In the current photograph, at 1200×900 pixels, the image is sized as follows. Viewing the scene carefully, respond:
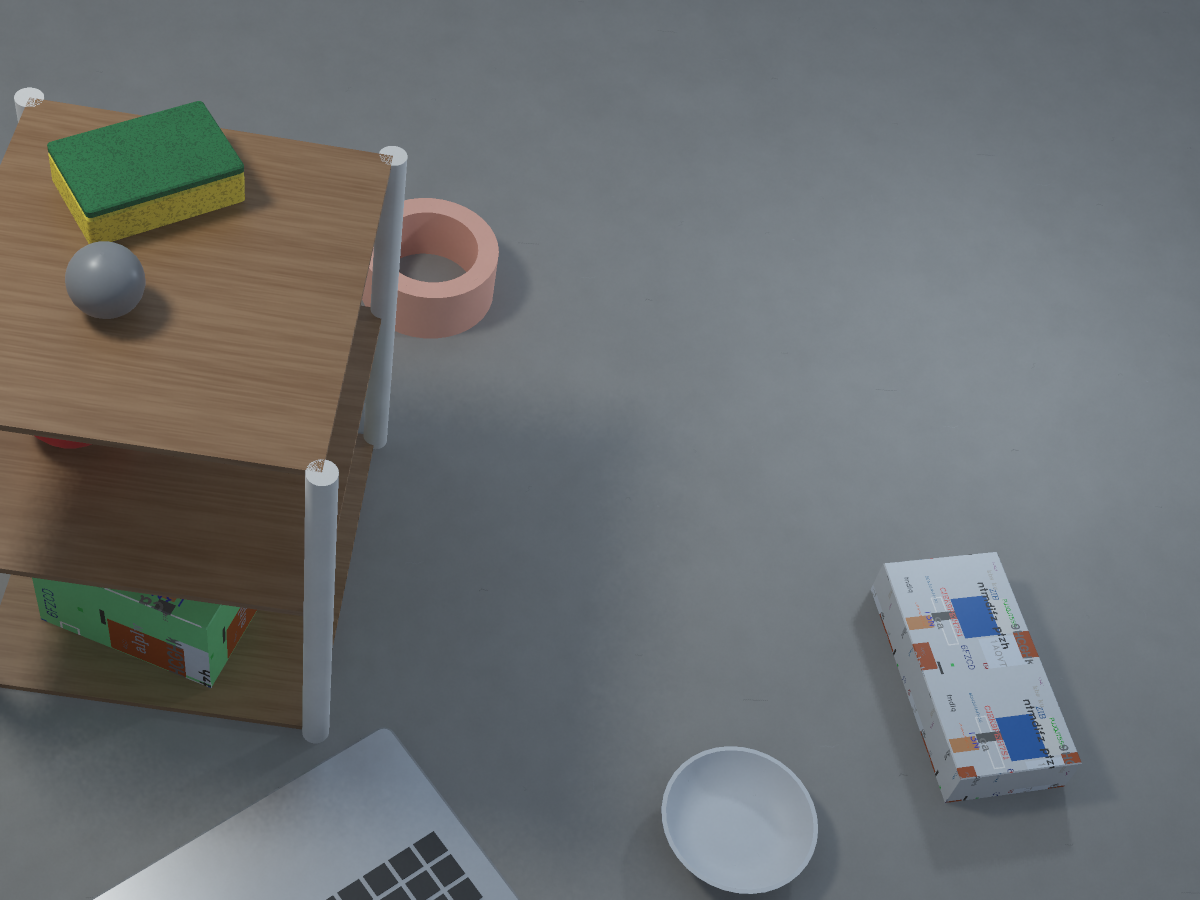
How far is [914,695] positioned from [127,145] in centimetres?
64.7

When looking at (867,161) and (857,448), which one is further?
(867,161)

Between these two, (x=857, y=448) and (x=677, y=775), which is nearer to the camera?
(x=677, y=775)

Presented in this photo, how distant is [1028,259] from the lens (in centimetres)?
153.3

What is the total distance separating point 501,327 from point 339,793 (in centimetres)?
43.2

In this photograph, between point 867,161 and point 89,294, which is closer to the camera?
point 89,294

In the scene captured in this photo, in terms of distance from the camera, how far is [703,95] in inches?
63.18

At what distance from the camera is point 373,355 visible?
3.837 feet

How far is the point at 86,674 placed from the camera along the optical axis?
1156 millimetres

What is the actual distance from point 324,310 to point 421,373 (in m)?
0.361

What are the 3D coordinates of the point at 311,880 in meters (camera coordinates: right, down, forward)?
(-0.180, 0.269, 1.085)

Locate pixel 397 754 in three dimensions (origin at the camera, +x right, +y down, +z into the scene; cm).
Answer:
(-13.3, 20.1, 114.5)

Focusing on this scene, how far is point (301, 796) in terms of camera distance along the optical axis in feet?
3.666

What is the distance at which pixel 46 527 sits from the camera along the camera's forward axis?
1052mm

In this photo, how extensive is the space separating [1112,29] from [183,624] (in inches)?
45.21

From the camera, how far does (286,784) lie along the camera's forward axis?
3.679ft

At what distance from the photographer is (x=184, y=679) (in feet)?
3.818
